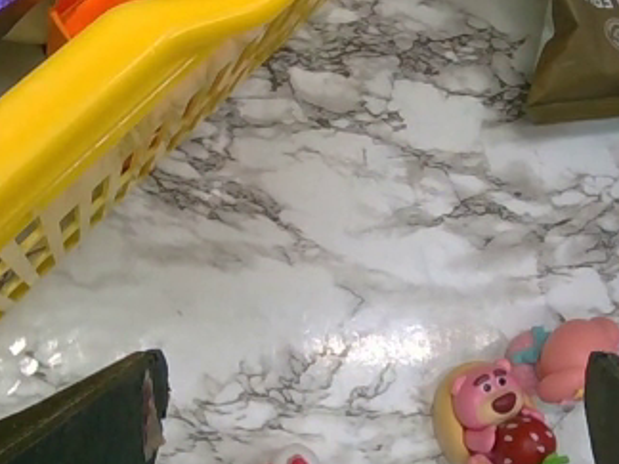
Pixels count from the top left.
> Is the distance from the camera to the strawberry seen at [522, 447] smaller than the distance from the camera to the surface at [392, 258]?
Yep
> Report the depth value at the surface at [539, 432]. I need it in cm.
The surface at [539, 432] sits about 33.9 cm away.
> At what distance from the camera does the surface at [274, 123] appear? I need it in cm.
Looks like 40.5 cm.
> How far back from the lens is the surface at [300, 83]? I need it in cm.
The depth is 41.5 cm.
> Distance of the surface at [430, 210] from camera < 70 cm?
Yep
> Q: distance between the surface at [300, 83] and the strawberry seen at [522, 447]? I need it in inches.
I'd say 8.8 in.
